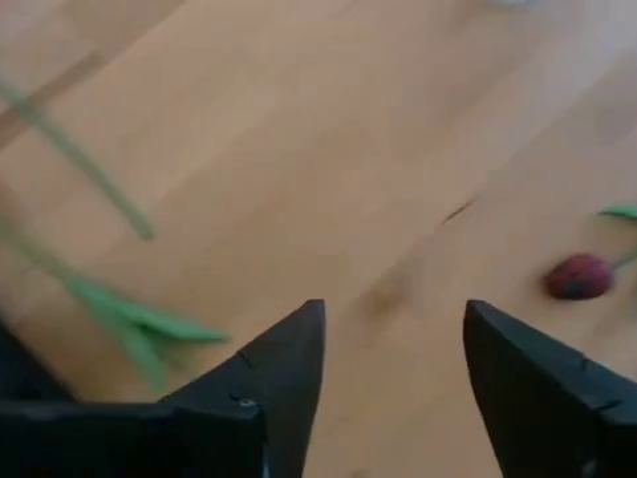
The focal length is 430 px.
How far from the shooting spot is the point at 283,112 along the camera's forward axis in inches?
12.06

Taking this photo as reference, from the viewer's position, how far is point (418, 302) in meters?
0.311

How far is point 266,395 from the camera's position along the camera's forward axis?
61 millimetres

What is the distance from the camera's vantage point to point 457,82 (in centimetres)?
31.2

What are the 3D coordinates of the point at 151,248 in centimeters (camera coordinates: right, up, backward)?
(-11.5, -0.7, -30.3)

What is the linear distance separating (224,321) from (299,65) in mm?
189

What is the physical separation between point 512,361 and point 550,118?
0.305 metres

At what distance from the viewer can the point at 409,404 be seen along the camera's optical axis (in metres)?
0.311

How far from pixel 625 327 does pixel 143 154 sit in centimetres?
38.0

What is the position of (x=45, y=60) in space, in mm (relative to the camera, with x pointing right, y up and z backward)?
(-183, 120, -297)

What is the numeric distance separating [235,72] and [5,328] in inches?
9.07

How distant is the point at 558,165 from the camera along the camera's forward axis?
1.035 ft

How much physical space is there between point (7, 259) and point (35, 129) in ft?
0.293

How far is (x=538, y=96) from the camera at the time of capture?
0.315m

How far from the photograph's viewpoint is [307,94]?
1.007 ft

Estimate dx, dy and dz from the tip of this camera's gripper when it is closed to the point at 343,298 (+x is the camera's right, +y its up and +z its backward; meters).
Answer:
(0.002, -0.022, -0.200)

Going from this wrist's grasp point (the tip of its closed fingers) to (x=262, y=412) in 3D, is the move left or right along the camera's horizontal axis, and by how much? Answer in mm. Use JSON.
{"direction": "left", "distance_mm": 24}

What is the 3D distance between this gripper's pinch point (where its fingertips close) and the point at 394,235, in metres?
0.206

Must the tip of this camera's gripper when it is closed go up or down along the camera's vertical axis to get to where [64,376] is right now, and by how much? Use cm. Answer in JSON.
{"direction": "down", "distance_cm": 7.3}

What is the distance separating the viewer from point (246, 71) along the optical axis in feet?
1.000

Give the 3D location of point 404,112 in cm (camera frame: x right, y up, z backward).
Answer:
(6.2, 9.2, -31.0)

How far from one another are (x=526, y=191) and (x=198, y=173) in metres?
0.240
